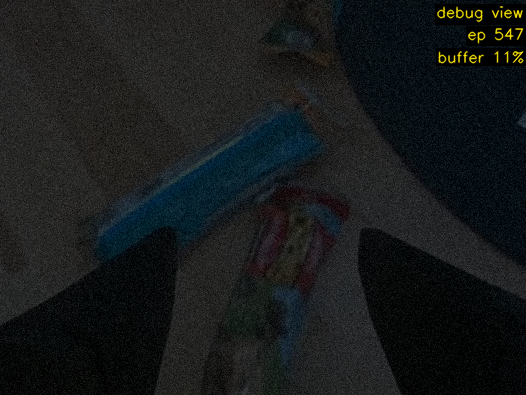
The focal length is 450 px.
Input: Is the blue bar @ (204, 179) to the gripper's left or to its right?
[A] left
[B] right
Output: A
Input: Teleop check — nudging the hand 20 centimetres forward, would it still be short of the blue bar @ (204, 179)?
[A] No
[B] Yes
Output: A
